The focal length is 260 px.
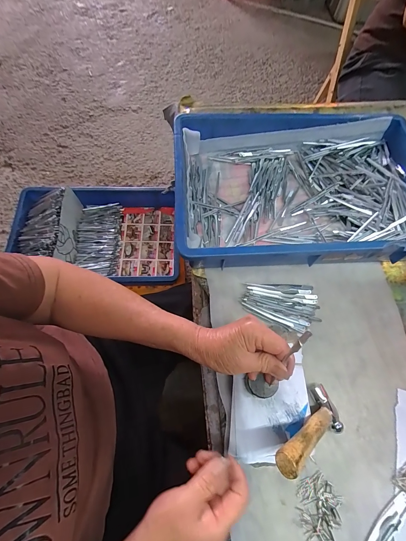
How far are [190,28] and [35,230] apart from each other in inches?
57.74

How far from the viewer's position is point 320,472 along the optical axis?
322 mm

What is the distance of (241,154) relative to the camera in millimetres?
528

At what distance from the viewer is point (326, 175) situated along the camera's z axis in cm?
49.8

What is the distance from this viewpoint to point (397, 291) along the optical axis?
16.78 inches

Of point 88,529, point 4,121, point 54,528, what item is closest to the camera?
point 54,528

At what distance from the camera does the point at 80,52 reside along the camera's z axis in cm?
134.0

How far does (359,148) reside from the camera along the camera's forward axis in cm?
49.9

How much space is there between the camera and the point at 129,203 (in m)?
0.78

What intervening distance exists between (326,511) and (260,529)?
0.09 m

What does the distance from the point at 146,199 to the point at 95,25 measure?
1.26 meters

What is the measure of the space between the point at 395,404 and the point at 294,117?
49.0 cm

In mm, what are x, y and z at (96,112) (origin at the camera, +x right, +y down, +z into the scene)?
(-483, -714, 1269)

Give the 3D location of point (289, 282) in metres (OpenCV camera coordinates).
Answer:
(0.142, 0.021, 0.429)

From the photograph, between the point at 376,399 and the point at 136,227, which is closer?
the point at 376,399

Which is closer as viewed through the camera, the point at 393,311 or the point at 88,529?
the point at 88,529

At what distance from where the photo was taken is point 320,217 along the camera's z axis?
0.48 m

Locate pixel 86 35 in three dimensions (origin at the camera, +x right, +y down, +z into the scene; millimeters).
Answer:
(-549, -1104, 1334)

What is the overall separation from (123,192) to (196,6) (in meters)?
1.40

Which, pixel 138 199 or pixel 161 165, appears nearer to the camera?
pixel 138 199

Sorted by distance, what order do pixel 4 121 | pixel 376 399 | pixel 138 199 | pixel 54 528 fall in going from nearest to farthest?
pixel 54 528 < pixel 376 399 < pixel 138 199 < pixel 4 121

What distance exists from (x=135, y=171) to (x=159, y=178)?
0.10 metres

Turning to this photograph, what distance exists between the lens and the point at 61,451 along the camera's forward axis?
0.23 m
